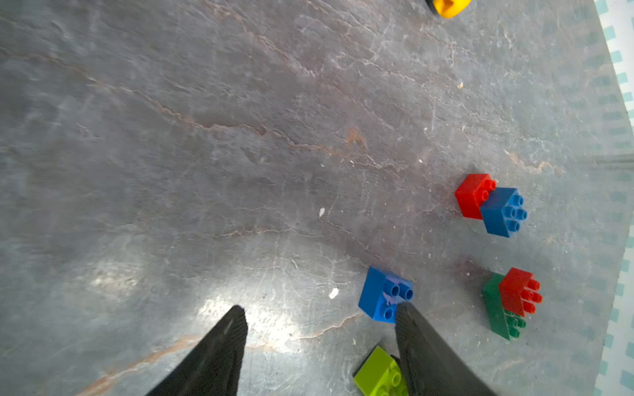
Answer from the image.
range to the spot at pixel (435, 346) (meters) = 0.069
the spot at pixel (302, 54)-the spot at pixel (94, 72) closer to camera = spot at pixel (94, 72)
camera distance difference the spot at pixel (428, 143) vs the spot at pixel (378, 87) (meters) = 0.029
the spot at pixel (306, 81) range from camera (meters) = 0.149
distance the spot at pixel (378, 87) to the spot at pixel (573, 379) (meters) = 0.644
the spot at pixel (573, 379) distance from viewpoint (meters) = 0.418
